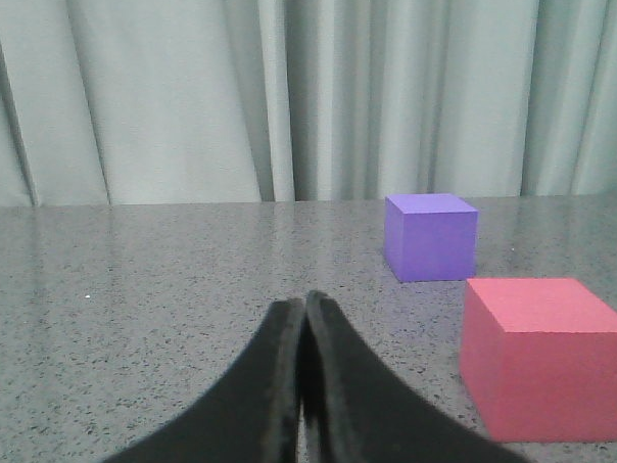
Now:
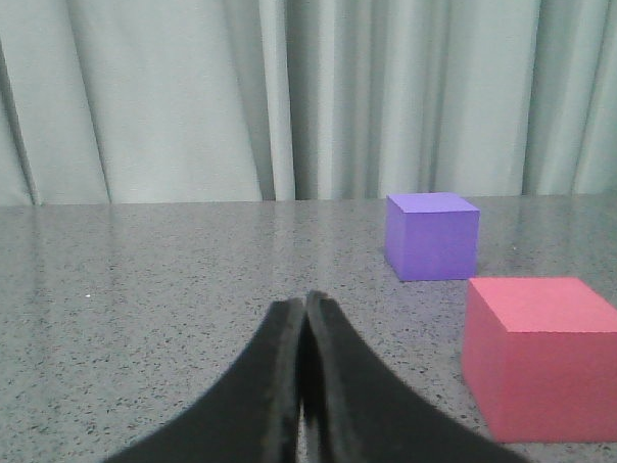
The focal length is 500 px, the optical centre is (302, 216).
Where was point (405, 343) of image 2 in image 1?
[403, 344]
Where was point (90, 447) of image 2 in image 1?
[90, 447]
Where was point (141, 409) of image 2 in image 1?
[140, 409]
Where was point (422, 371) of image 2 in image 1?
[420, 371]
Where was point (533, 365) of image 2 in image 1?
[530, 365]
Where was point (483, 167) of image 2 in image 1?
[482, 167]
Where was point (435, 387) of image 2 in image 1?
[433, 387]
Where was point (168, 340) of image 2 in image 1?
[167, 341]
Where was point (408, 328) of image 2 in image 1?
[406, 329]
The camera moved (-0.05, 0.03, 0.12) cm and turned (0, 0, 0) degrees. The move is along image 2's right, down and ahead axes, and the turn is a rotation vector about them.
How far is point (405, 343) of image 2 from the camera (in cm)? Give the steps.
Match in image 1: (403, 344)
Lens distortion: small
With the camera's turn undone = (403, 344) rotated by (0, 0, 0) degrees = (403, 344)
Shift in x = 403 - 405 = -2 px, too small to triangulate
Depth ≈ 32.2 cm
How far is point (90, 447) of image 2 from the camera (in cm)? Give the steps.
Match in image 1: (90, 447)
Lens distortion: small
With the camera's turn undone = (90, 447) rotated by (0, 0, 0) degrees = (90, 447)
Shift in x = 90 - 90 = 0 px, too small to triangulate
Depth ≈ 23.8 cm
